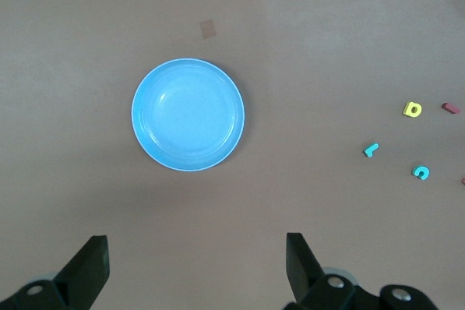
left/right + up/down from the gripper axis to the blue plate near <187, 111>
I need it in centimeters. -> Left by 4.6 cm, up by 5.6 cm
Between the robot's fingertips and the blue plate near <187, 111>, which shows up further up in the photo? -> The blue plate near <187, 111>
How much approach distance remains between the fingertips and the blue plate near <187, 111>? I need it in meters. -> About 0.385 m
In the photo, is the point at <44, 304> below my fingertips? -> Yes
